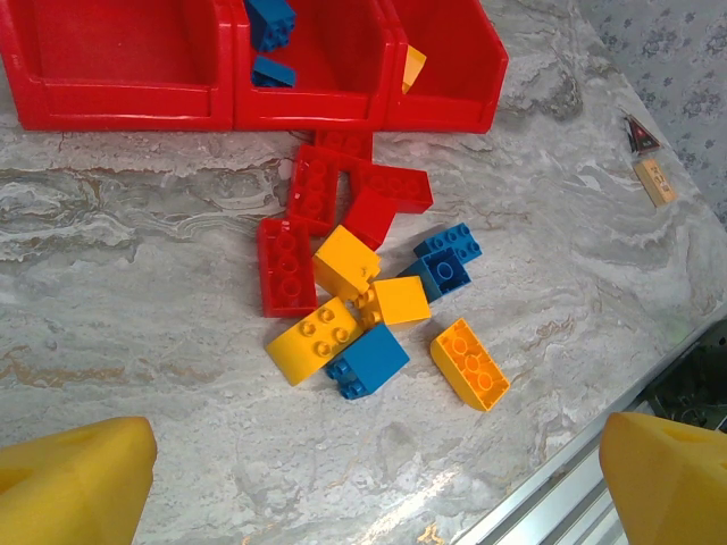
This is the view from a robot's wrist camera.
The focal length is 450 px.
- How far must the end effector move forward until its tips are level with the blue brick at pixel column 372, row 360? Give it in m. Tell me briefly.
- About 0.164 m along the axis.
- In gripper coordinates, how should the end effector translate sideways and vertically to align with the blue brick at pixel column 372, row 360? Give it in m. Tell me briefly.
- The gripper should go 0.001 m left and 0.101 m down.
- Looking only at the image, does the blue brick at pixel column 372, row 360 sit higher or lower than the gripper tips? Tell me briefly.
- The blue brick at pixel column 372, row 360 is higher in the image.
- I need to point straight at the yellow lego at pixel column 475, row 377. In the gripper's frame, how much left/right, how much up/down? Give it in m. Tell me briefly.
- Shift 0.075 m right and 0.138 m down.
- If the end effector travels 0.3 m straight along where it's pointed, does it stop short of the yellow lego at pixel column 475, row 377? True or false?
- false
